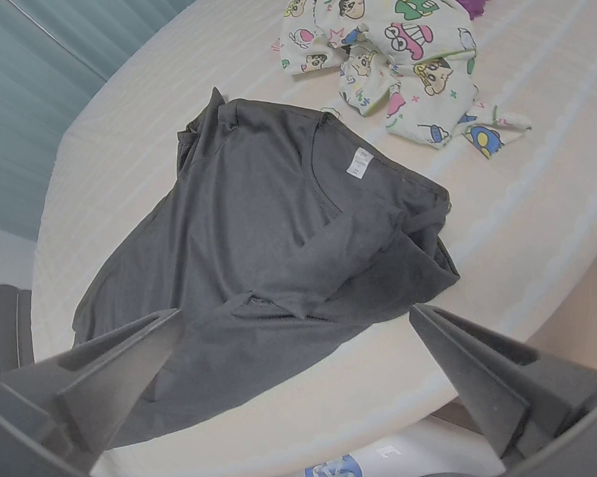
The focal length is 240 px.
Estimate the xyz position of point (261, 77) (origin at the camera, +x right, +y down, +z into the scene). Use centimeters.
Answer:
(-6.3, -27.2, 35.8)

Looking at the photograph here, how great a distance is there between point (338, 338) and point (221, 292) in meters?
0.138

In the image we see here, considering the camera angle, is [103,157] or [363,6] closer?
[363,6]

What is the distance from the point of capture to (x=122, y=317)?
33.2 centimetres

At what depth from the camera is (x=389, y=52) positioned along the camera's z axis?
0.194m

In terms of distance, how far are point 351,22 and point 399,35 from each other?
0.076 meters

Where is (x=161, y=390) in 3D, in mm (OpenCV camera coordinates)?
(-170, 202, 271)

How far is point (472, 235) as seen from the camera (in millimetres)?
200

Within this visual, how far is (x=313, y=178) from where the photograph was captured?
0.266 metres

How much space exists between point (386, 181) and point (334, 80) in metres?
0.177

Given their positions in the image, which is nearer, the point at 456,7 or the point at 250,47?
the point at 456,7

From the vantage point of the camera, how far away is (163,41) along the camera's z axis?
0.649m

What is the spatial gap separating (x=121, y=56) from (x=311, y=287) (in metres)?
1.619

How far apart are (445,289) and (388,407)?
114mm

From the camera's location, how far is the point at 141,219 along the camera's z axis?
1.248 ft

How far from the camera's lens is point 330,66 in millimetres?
286

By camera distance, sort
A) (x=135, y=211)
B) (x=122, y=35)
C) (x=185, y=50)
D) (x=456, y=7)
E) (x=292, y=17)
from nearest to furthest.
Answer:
(x=456, y=7) < (x=292, y=17) < (x=135, y=211) < (x=185, y=50) < (x=122, y=35)

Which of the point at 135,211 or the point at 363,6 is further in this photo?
the point at 135,211

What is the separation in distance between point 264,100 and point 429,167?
10.37 inches

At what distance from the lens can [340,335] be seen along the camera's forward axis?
217mm

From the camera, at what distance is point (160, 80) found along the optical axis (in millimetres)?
524

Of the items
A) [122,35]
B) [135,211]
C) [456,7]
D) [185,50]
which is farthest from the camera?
[122,35]

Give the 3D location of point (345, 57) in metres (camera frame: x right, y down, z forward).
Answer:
(0.068, -0.243, 0.274)
